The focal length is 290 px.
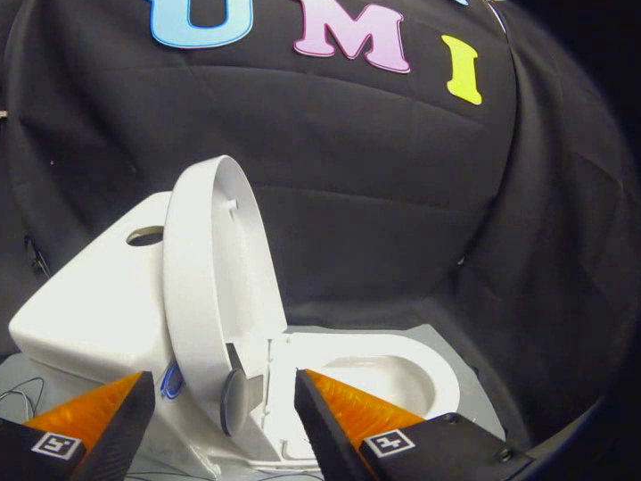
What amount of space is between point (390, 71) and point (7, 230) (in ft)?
4.335

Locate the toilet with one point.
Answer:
[95,317]

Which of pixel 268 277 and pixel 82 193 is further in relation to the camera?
pixel 82 193

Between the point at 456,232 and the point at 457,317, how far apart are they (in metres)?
0.443

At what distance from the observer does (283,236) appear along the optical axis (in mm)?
891

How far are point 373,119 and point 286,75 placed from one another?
276 millimetres

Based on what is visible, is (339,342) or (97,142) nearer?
(339,342)

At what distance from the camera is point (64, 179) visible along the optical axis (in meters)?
0.614

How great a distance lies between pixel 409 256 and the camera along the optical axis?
1.068 m

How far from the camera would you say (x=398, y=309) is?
1.189 metres

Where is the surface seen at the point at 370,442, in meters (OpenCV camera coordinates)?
(0.024, 0.075, 0.076)

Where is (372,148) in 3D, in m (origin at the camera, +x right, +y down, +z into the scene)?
(0.167, -0.304, 0.820)

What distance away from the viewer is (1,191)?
1.521ft

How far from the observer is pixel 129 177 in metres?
0.682

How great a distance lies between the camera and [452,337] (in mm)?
1148

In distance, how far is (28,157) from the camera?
519mm

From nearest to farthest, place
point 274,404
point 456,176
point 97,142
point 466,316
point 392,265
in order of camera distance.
point 274,404 → point 97,142 → point 456,176 → point 392,265 → point 466,316

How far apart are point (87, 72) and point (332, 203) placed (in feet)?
2.786
